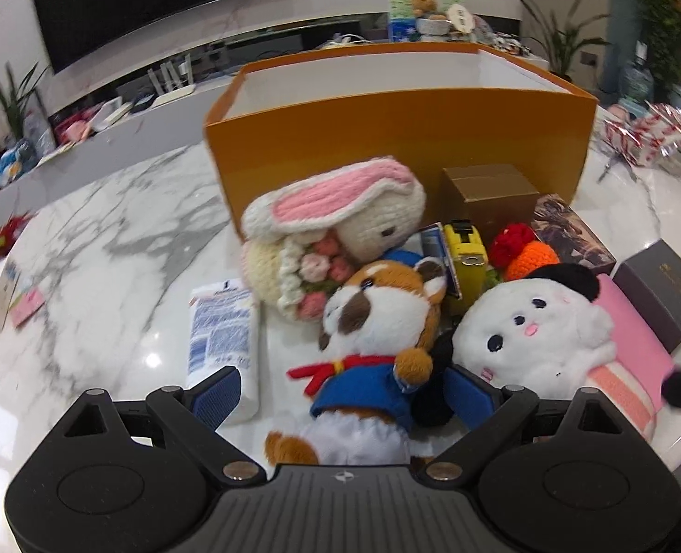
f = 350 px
the fox plush @ [375, 331] vs the white tube @ [224, 335] closest - the fox plush
the fox plush @ [375, 331]–the white tube @ [224, 335] distance - 3.9 inches
point [323, 148] vs point [198, 290] farther - point [198, 290]
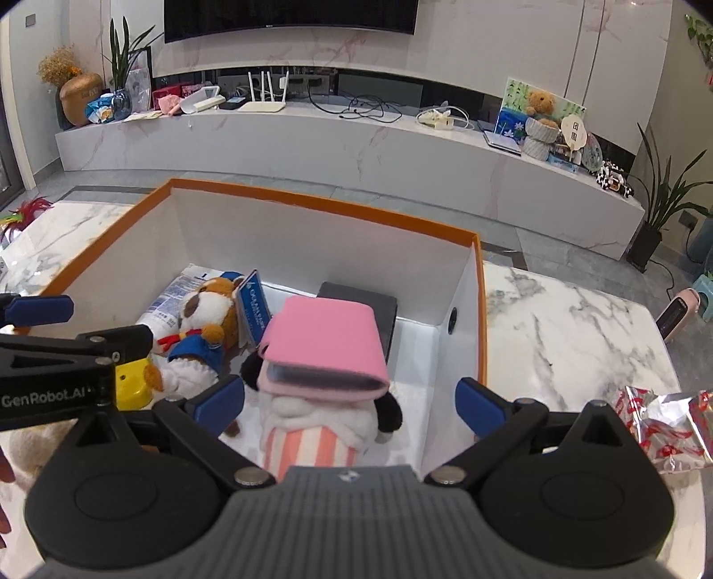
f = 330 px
point [571, 187] vs the striped plush @ [308, 441] closest - the striped plush @ [308, 441]
the striped plush @ [308, 441]–point [599, 159] distance - 65.9 inches
point [346, 53] vs point [388, 224] farther - point [346, 53]
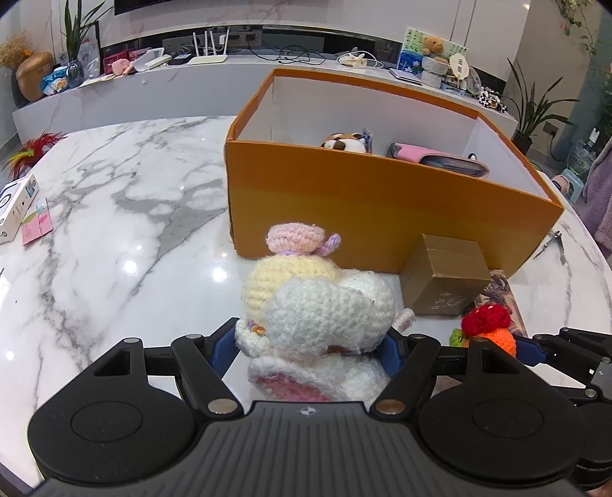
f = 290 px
point [338, 121] vs the marble counter @ [114, 237] closest - the marble counter @ [114, 237]
the white crocheted rabbit @ [325, 317]–the marble counter @ [114, 237] distance - 10.5 inches
the white crocheted rabbit @ [325, 317] vs point [361, 119] farther - point [361, 119]
